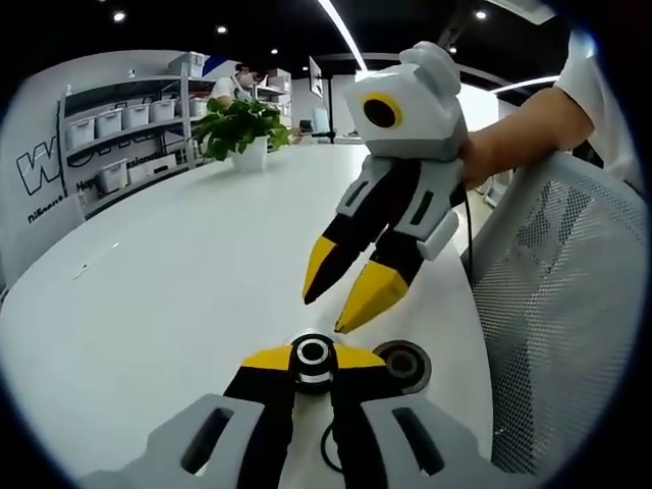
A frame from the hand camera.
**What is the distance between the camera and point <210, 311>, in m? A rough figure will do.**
About 0.17 m.

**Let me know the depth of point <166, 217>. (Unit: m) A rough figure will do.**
About 0.39 m.

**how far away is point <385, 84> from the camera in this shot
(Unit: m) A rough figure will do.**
About 0.09 m.

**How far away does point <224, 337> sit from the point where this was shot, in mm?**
About 151 mm.

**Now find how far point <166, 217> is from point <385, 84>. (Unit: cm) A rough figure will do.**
About 49 cm.

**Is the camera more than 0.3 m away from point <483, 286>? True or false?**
False.

